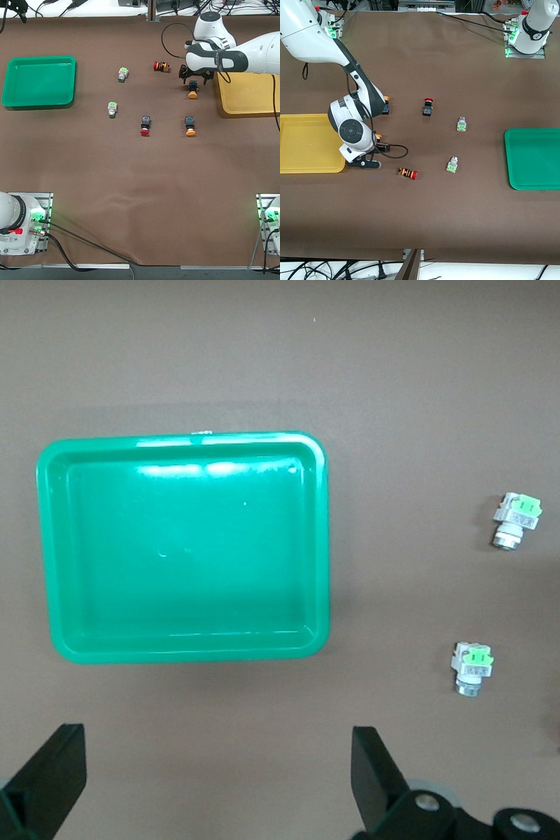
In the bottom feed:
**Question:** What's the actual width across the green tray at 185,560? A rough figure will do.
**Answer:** about 33 cm

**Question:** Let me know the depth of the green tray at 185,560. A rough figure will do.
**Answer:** about 56 cm

